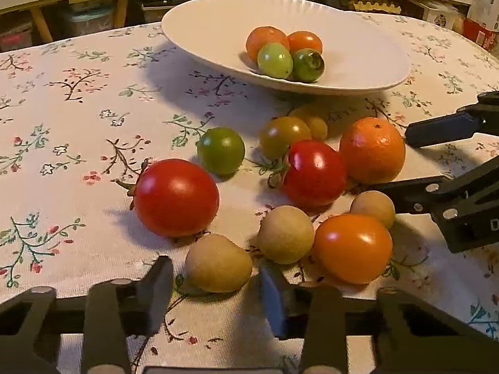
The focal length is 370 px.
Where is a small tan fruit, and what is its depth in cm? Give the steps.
Location: (219, 263)
Edge pixels: (186, 255), (249, 278)
Size in pixels = √((249 − 186)² + (278 − 255)²) = 67 px
True size ≈ 2.9 cm
Distance from the camera = focal length × true size ÷ size in pixels = 370 × 2.9 ÷ 67 = 16.0 cm
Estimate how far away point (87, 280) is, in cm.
15.9
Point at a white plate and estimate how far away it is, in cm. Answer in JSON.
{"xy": [207, 43], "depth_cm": 29.4}
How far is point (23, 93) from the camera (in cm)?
27.1
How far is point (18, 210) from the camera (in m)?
0.18
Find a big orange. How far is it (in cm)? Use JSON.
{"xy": [372, 149], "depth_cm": 19.1}
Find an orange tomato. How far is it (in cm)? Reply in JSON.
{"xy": [352, 248], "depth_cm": 15.0}
